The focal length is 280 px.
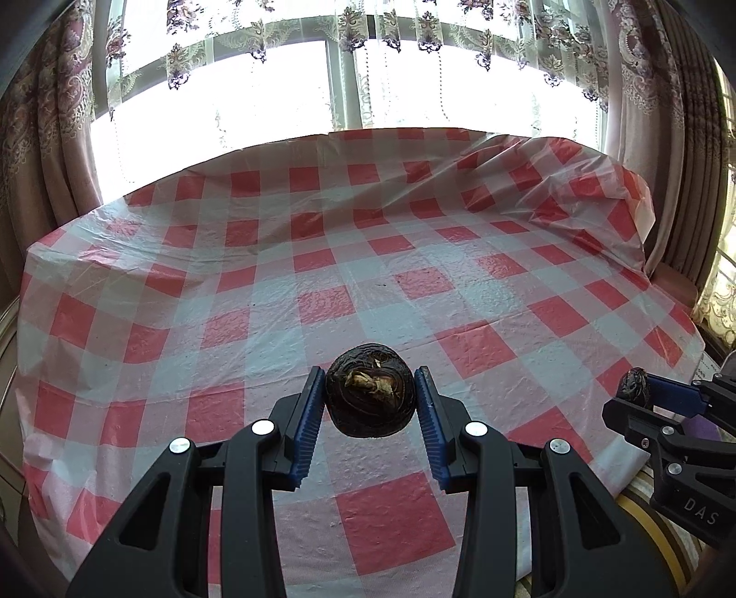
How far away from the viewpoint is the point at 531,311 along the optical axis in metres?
0.264

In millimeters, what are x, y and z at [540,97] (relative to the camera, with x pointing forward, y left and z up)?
(582, -534, 648)

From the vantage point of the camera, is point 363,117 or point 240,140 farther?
point 363,117

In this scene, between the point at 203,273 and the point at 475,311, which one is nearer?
the point at 475,311

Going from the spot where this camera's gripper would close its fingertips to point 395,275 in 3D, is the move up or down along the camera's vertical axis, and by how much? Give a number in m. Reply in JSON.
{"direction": "up", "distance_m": 0.070}

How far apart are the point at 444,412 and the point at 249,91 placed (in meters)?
0.696

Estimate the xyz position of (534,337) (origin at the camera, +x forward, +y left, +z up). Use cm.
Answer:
(23.4, -15.6, -3.0)

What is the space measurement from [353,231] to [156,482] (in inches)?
17.96

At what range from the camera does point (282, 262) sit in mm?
397

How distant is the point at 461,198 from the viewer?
525 mm

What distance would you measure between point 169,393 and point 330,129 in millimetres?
677

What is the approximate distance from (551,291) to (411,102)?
1.803ft

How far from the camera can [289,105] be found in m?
0.529

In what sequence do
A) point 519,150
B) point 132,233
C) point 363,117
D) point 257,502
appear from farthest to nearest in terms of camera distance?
point 363,117 → point 519,150 → point 132,233 → point 257,502

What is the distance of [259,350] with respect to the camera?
25.2cm

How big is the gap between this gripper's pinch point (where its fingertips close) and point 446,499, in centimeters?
9.3

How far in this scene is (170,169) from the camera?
46.6 centimetres

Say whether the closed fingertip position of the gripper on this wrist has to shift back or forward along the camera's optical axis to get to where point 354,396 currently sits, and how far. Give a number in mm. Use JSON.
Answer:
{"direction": "back", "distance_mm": 26}

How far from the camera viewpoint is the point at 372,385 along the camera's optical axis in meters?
0.105

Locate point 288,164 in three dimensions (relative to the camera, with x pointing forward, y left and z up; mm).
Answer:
(479, 155, 268)

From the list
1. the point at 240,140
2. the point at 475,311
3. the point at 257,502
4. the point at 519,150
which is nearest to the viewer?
the point at 257,502

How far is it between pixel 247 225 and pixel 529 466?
49.4 cm

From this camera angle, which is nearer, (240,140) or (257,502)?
(257,502)

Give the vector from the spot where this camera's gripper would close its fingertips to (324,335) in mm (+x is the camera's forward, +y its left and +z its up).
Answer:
(132, 41, 7)

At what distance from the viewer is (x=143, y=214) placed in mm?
380

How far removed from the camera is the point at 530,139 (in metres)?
0.421

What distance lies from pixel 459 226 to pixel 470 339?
282 millimetres
